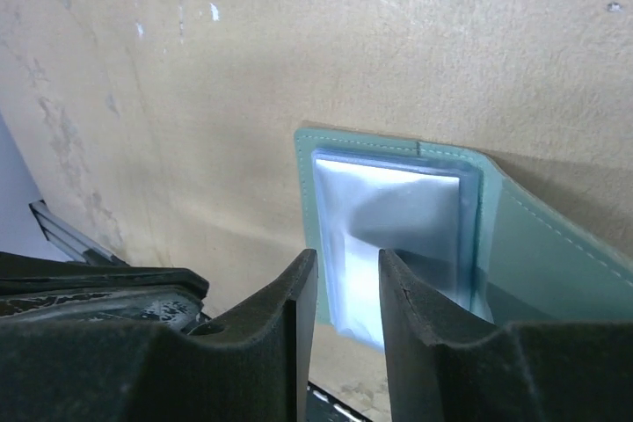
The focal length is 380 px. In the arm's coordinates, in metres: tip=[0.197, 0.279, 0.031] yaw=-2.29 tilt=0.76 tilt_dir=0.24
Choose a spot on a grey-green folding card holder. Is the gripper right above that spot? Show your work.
Grey-green folding card holder: pixel (550, 274)
Spot straight below the gripper: (369, 240)
Gap right in the picture ≈ 0.067 m
Gap up in the picture ≈ 0.010 m (measured in the arm's xy plane; from this camera angle, the point appears below the landing spot)
Picture right, in the arm's axes = (cos(yaw), sin(yaw)) = (cos(-2.29), sin(-2.29)) = (-0.659, -0.752)
Picture up, in the arm's axes = (-sin(yaw), cos(yaw)) = (0.752, -0.659)
Move = gap right × picture right + gap up × picture up = 0.067 × (-0.659, -0.752) + 0.010 × (0.752, -0.659) = (-0.037, -0.057) m
New position = tip + move = (0.197, 0.279) + (-0.037, -0.057) = (0.160, 0.222) m
Distance to move = √((-0.037)² + (-0.057)²) = 0.068 m
Lined up (within 0.02 m)? 0.068 ≥ 0.02, so no
